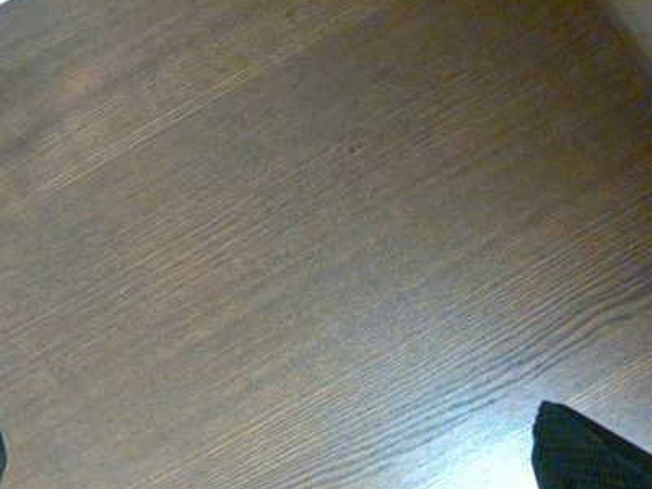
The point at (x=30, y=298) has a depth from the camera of 338 millimetres.
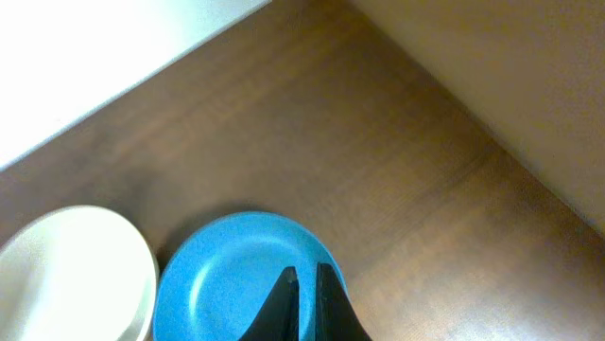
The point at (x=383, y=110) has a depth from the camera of 428 millimetres.
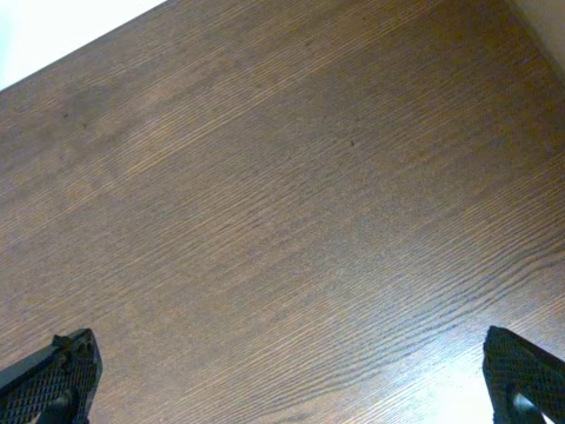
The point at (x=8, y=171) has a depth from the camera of 377 millimetres.
